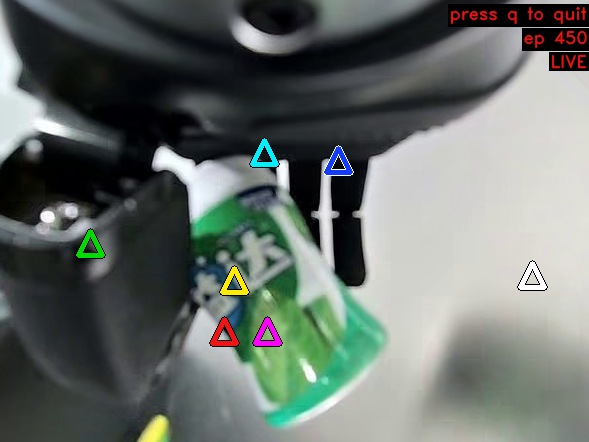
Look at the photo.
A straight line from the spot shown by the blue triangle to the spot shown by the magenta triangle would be 5.7 cm long.
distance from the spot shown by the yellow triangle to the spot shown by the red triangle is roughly 1.6 cm
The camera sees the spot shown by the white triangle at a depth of 21.4 cm.
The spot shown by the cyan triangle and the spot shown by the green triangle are 4.9 cm apart.
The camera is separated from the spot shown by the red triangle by 8.7 cm.
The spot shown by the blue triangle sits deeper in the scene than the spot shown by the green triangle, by 4.5 cm.
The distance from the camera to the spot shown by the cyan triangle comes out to 8.5 cm.
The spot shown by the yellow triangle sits 8.6 cm from the camera.
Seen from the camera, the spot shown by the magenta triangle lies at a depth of 8.4 cm.
